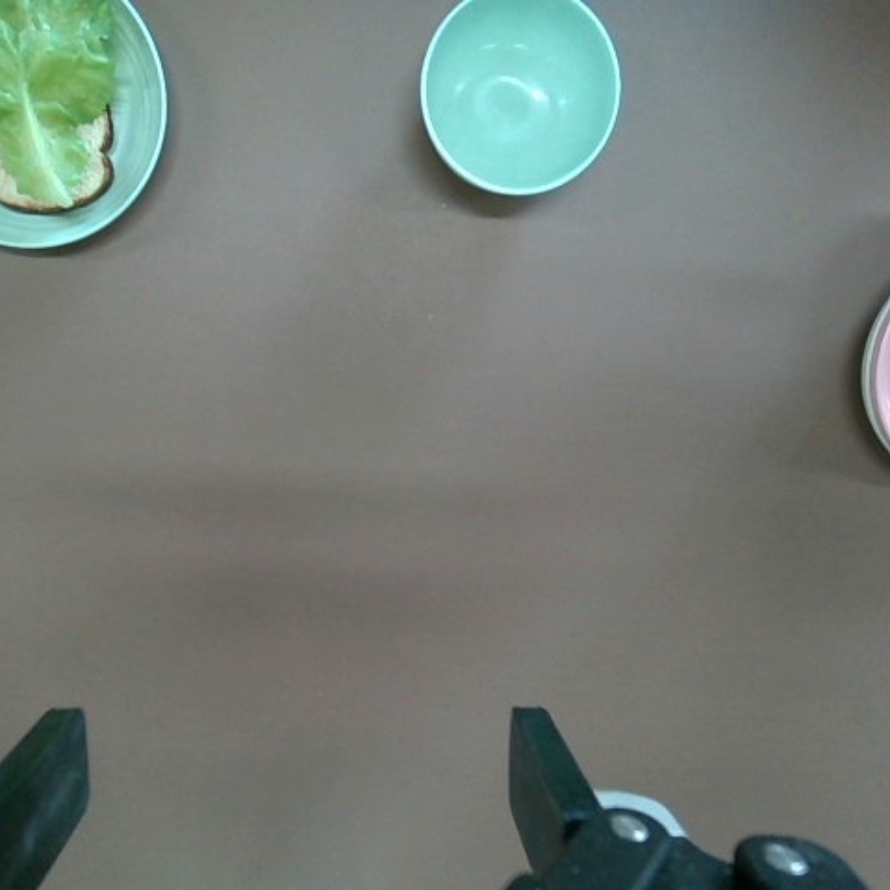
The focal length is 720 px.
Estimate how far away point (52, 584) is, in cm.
57.3
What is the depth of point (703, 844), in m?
0.63
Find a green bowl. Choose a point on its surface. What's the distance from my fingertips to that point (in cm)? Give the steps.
Where the fingertips would meet: pixel (300, 724), depth ≈ 16.4 cm
Green bowl: pixel (518, 73), depth ≈ 50.7 cm
Ahead = object depth − fingertip depth = 50.7 − 16.4 = 34.3 cm
Right of the fingertips ≈ 13.3 cm
Down from the fingertips ≈ -33.2 cm
Distance = √(ahead² + right² + down²) = √(34.3² + 13.3² + (-33.2)²) = 49.6 cm
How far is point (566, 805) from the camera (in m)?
0.11
